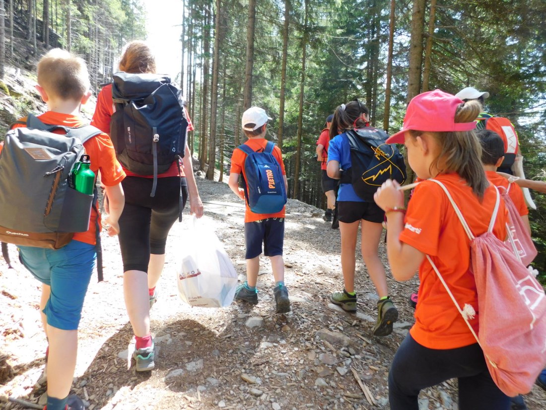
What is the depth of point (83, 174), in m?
1.758
